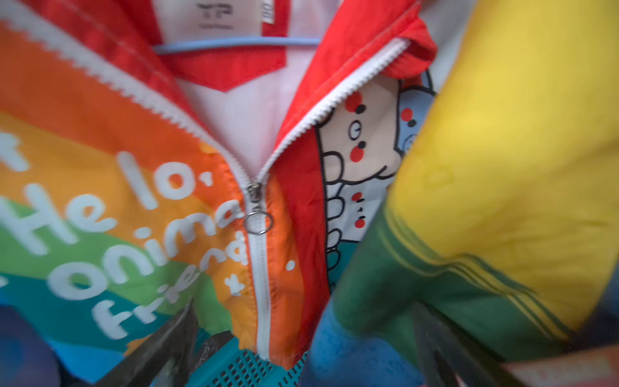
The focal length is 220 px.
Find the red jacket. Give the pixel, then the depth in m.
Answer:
[83,110], 0.089 m

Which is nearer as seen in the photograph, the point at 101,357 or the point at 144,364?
the point at 144,364

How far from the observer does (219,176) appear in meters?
0.132

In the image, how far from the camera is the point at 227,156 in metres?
0.126

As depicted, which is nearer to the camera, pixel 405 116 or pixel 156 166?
pixel 156 166

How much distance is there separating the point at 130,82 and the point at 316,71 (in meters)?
0.087

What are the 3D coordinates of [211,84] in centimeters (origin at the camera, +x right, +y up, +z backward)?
(-5.0, 5.3, -11.6)

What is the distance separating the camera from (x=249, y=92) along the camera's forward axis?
0.416 ft

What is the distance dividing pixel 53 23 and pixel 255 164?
9.5 cm

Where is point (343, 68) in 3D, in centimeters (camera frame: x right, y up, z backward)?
(2.2, 6.3, -12.0)

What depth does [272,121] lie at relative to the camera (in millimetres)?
138

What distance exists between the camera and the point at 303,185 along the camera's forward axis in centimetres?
17.4

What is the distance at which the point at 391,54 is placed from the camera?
0.119 metres

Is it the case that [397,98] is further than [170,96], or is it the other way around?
[397,98]

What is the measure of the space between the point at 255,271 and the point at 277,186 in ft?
0.213

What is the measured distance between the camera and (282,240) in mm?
166

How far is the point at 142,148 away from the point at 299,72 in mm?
95

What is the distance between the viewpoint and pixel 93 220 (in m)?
0.103
